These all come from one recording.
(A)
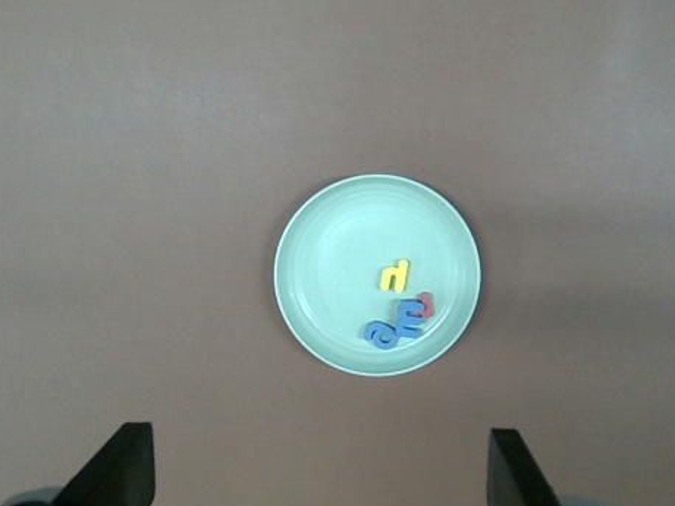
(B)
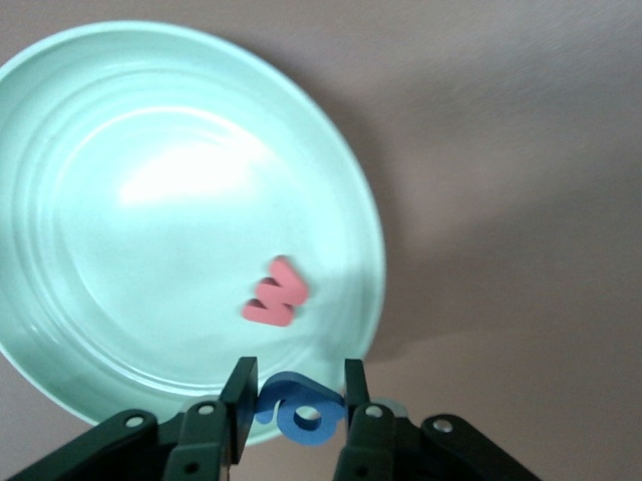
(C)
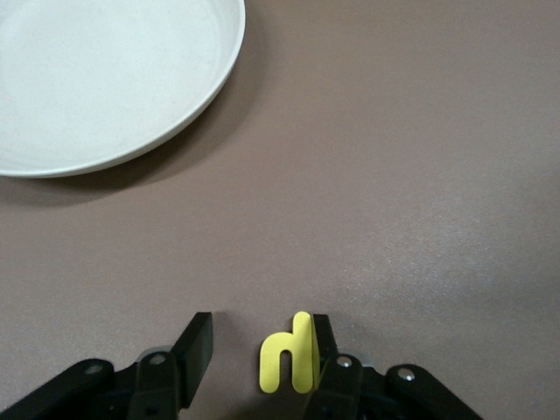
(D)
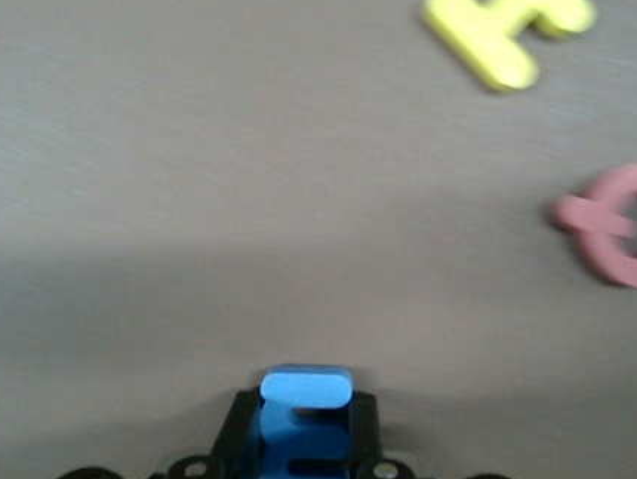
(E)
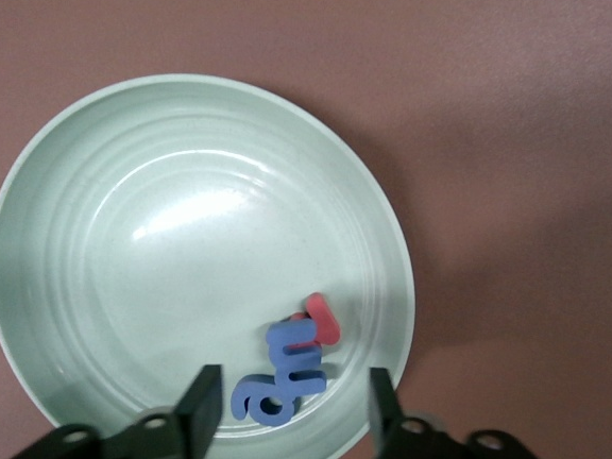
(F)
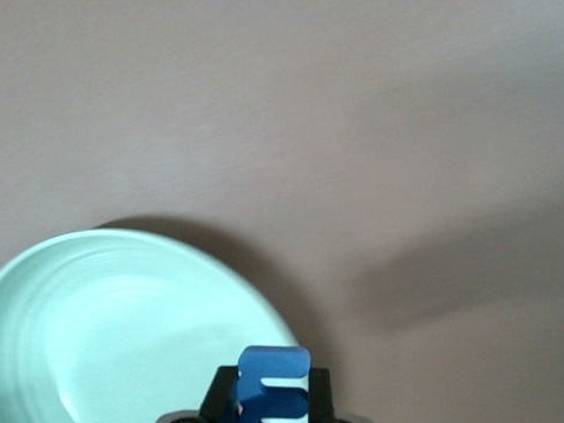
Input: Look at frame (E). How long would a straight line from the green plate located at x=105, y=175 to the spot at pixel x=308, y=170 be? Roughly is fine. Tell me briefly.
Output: About 4 in.
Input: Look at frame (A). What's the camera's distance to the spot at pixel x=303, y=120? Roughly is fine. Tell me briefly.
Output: Estimated at 22 in.
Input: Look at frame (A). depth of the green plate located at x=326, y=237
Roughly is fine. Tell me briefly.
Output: It's roughly 22 in from the lens.
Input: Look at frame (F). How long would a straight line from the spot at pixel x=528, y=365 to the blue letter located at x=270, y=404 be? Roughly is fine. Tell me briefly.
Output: Around 6 in.
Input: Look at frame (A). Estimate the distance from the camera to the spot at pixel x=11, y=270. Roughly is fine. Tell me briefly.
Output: Depth: 23 in.
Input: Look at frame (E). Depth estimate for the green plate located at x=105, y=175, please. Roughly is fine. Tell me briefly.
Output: Around 8 in.
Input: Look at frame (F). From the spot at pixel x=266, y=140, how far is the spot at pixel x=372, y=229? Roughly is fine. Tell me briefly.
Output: About 3 in apart.
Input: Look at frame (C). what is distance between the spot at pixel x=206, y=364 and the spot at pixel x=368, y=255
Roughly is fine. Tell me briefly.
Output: Around 4 in.
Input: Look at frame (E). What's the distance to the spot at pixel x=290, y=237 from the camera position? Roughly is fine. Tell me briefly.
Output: It's about 8 in away.
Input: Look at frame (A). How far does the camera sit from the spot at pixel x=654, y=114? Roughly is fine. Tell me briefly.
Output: Depth: 21 in.
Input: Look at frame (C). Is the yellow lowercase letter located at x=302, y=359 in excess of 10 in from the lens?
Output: no
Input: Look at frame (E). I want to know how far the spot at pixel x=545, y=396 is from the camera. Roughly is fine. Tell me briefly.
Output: I'd say 8 in.
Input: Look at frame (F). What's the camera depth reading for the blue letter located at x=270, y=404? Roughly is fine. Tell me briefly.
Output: It's roughly 6 in from the lens.
